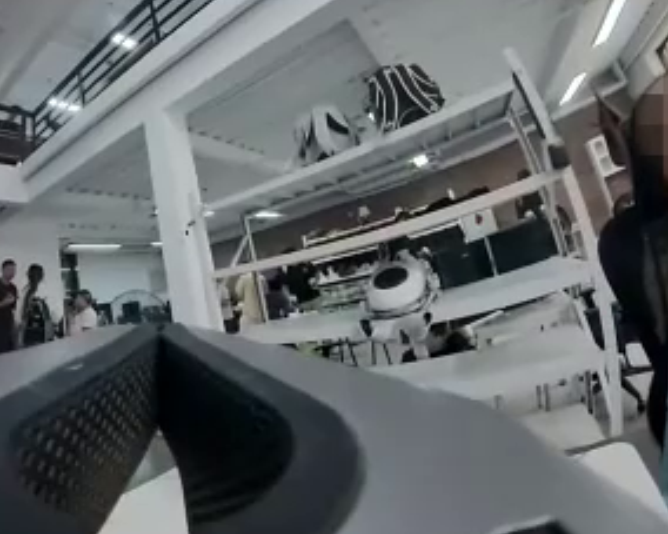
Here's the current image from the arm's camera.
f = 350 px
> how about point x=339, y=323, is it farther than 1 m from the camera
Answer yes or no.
yes
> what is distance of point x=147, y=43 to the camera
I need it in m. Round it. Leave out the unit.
2.4
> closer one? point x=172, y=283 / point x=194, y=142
point x=172, y=283
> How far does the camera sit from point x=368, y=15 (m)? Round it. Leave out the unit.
2.1
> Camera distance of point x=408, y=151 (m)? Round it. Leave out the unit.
2.1
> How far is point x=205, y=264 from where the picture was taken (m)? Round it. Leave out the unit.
2.2
